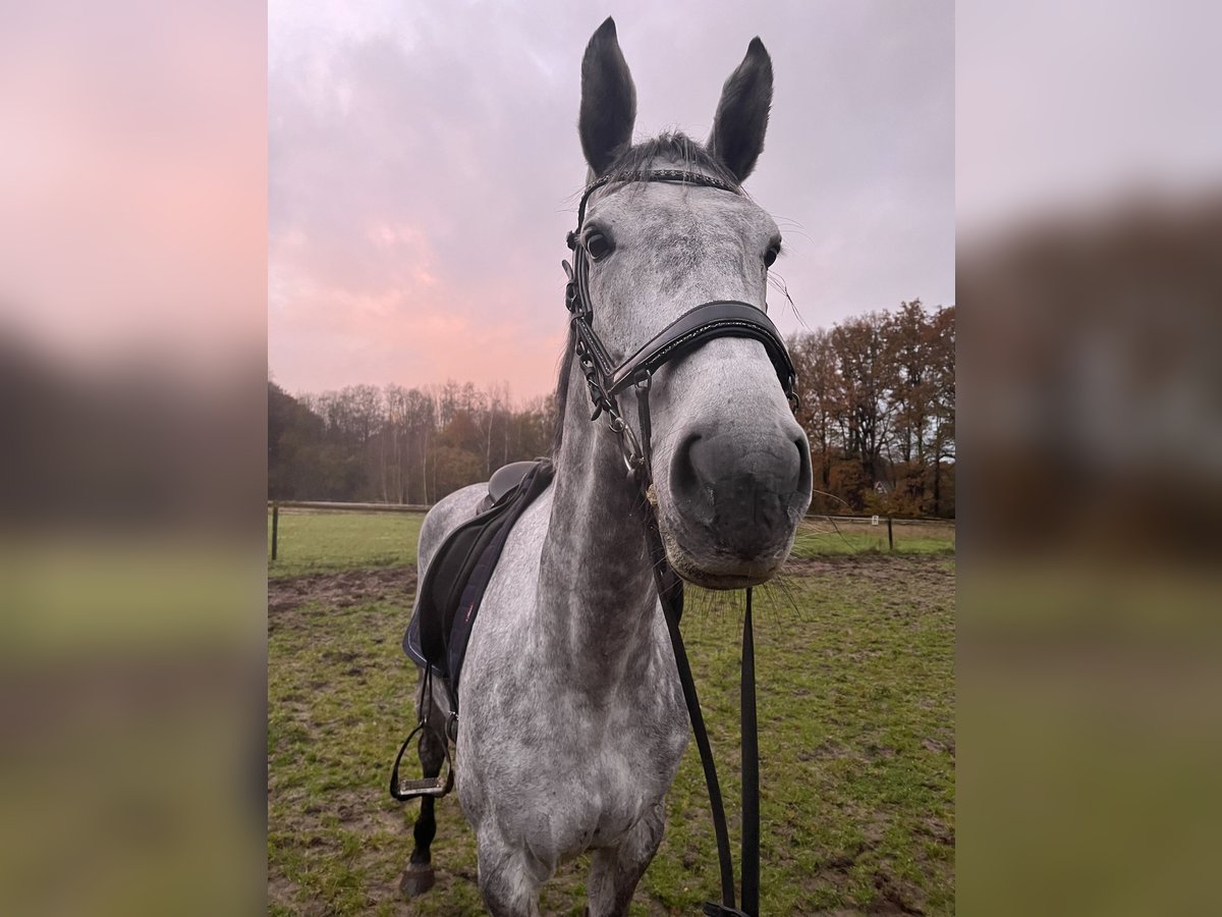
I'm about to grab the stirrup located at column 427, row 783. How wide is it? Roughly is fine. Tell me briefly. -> 0.1 metres
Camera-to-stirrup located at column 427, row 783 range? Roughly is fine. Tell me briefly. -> 1.3 metres from the camera.
